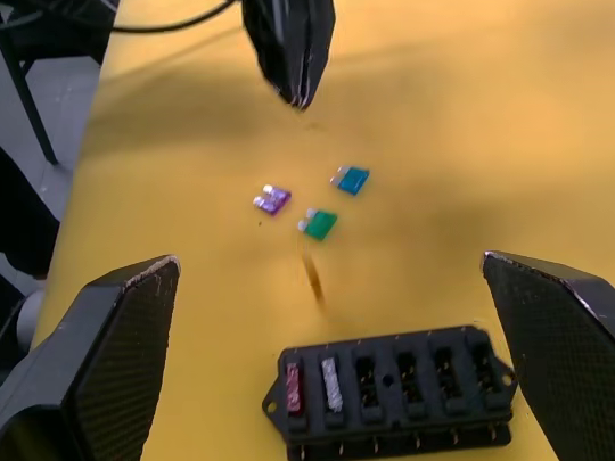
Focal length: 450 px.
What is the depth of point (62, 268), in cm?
26.1
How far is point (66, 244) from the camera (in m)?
0.271
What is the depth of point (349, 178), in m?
0.264
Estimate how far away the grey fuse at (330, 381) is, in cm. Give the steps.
True size ≈ 2.1 cm
Edge pixels: (327, 357), (336, 412)
Size in pixels = sqrt((336 - 327)^2 + (412 - 357)^2) = 56 px
Depth = focal length * true size / size in pixels = 450 * 2.1 / 56 = 16.9 cm
